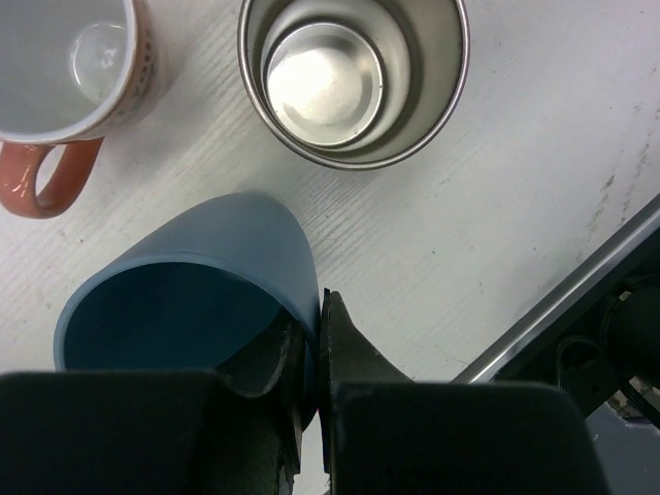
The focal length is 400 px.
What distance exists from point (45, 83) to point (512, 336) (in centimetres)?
29.6

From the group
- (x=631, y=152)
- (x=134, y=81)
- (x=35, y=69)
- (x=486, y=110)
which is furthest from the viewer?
(x=631, y=152)

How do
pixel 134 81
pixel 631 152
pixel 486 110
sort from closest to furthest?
pixel 134 81, pixel 486 110, pixel 631 152

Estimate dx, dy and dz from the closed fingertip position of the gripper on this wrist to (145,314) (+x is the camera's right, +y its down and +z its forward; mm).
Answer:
(-63, -1, 0)

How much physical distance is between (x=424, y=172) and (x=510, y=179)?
5.5 centimetres

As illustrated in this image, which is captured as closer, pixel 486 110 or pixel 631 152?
pixel 486 110

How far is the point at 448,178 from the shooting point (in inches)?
9.17

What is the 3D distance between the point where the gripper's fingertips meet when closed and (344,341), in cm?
5.4

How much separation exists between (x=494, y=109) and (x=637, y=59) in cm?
9.2

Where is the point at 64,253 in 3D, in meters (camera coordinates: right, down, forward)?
(-0.144, 0.001, 0.210)

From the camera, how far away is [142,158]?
0.671ft

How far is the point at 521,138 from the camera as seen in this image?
9.21 inches

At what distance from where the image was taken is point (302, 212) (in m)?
0.225

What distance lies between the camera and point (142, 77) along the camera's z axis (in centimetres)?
12.7

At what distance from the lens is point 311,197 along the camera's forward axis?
22.3 centimetres

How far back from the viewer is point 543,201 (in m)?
0.246

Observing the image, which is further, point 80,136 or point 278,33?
point 278,33

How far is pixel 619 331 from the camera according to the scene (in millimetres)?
237

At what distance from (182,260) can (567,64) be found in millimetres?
238

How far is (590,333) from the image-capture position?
0.828ft

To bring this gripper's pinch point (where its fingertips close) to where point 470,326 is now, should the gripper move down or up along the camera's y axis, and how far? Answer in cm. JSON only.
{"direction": "down", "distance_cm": 2.5}

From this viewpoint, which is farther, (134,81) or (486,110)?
(486,110)

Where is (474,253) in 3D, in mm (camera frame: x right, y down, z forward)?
(85, 2, 248)

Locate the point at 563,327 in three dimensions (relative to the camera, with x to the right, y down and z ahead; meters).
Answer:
(0.147, 0.050, 0.258)

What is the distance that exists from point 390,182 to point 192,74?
117 millimetres

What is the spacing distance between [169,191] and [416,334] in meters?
0.168

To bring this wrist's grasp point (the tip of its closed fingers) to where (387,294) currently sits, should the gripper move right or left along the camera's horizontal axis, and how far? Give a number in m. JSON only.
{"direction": "right", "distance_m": 0.039}
